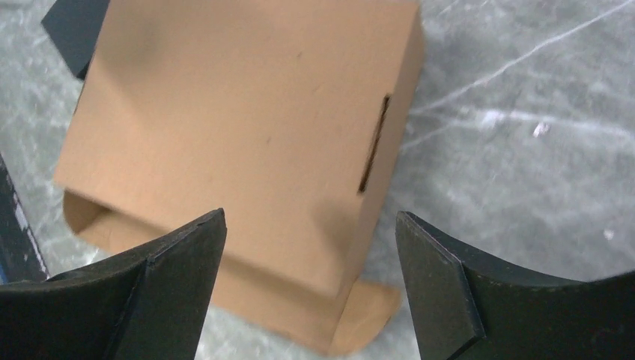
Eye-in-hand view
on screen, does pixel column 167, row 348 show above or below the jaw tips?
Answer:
Below.
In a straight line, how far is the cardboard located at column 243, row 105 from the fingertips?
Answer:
Approximately 10.9 cm.
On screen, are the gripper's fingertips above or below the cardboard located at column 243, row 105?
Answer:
Below.
